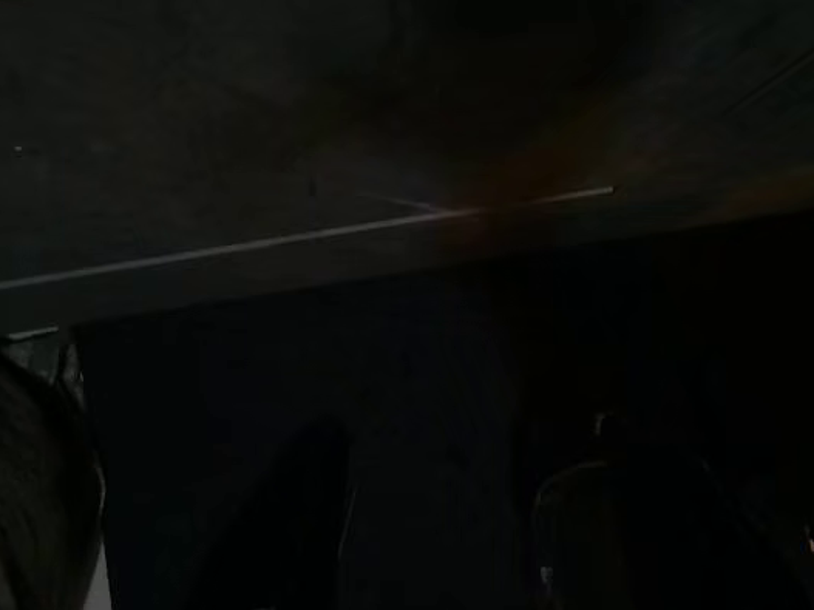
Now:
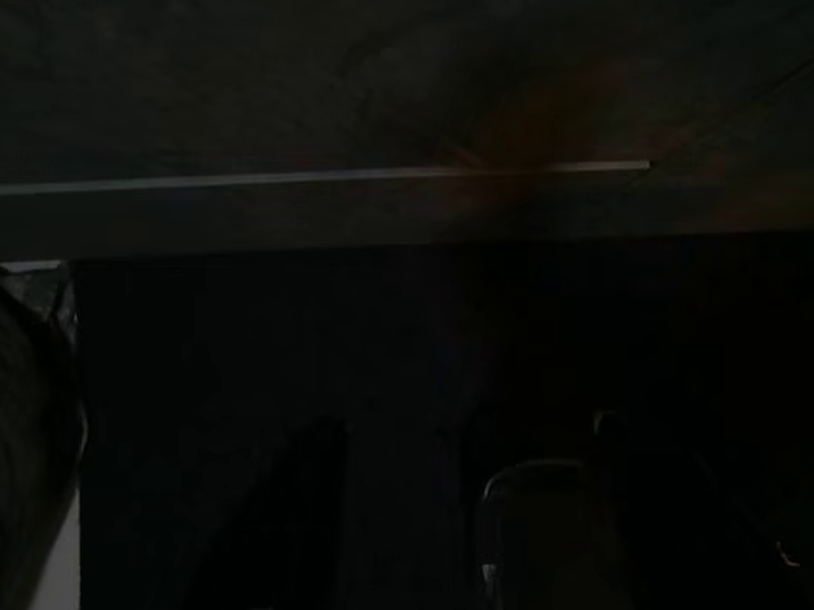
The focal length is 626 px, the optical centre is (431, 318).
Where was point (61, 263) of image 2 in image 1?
[59, 327]
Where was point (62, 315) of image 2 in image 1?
[67, 376]
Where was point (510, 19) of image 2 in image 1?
[428, 113]
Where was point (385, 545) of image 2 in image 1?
[407, 569]
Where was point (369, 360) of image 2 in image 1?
[372, 388]
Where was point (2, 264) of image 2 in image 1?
[4, 335]
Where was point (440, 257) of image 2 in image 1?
[431, 278]
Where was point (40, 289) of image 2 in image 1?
[44, 354]
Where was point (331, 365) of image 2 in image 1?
[335, 397]
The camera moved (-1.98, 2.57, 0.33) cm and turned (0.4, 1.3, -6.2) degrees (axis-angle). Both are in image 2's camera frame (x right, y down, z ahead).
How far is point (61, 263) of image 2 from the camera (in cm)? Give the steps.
Same point in image 1: (59, 327)
Lens distortion: small
Corrected for the turn = (59, 327) rotated by (-0.4, -1.3, 6.2) degrees = (41, 290)
Parallax in y = 290 − 263 = 27 px
Pixels from centre = 290 − 318 = -28 px
Depth = (focal length × move down − pixels from centre × move ahead) ÷ parallax = (626 × 2.57 − (-28) × 0.33) ÷ 27 = (1608.82 − (-9.24)) ÷ 27 = 1618.06 ÷ 27 = 59.9 cm
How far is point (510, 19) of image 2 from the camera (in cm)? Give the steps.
Same point in image 1: (428, 113)
Lens distortion: small
Corrected for the turn = (428, 113) rotated by (-0.4, -1.3, 6.2) degrees = (436, 118)
Parallax in y = 118 − 19 = 99 px
Pixels from centre = 118 − 318 = -200 px
Depth = (focal length × move down − pixels from centre × move ahead) ÷ parallax = (626 × 2.57 − (-200) × 0.33) ÷ 99 = (1608.82 − (-66)) ÷ 99 = 1674.82 ÷ 99 = 16.9 cm
